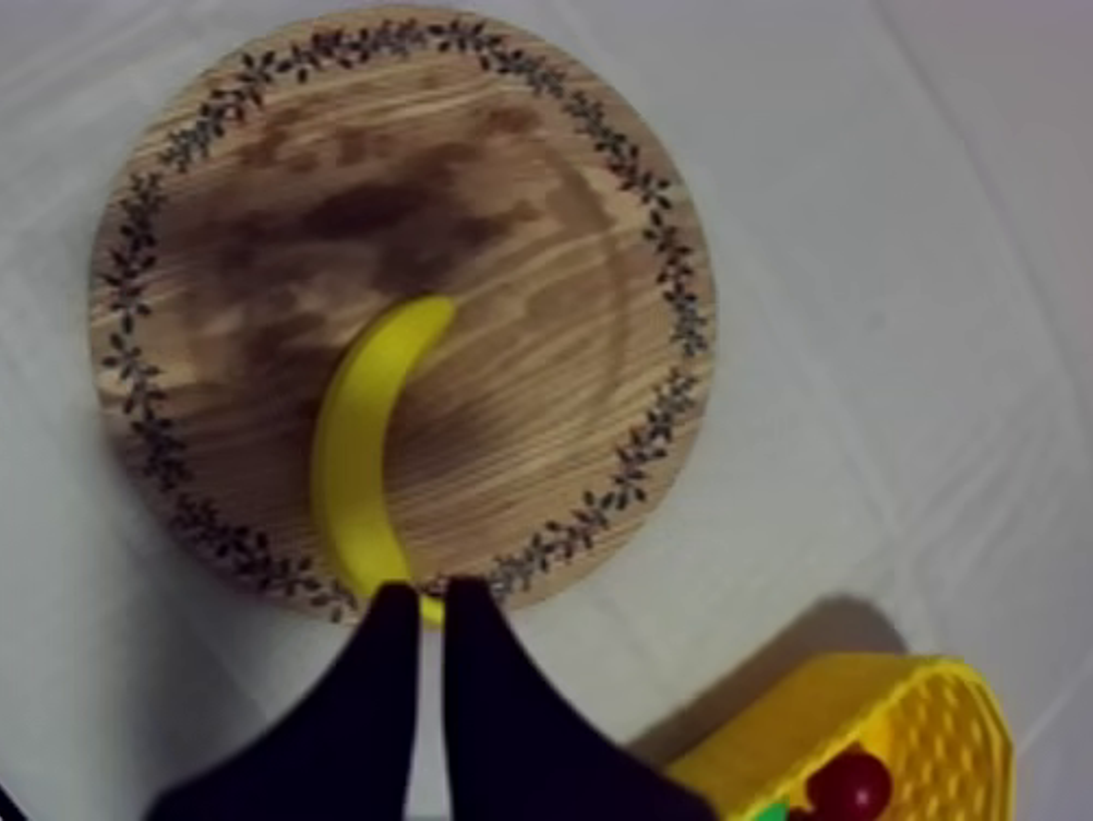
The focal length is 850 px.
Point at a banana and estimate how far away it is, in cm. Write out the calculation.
Location: (387, 352)
Edge pixels: (351, 586), (394, 309)
Size in pixels = √((394 − 351)² + (586 − 309)²) = 280 px
Real size ≈ 12.0 cm
Depth = focal length × real size / size in pixels = 850 × 12.0 / 280 = 36.4 cm
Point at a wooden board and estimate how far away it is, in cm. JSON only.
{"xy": [398, 158], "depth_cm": 39.3}
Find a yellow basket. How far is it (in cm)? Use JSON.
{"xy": [749, 756], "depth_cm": 36.0}
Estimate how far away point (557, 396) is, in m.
0.40
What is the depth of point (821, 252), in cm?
43.8
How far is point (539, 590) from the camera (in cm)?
39.0
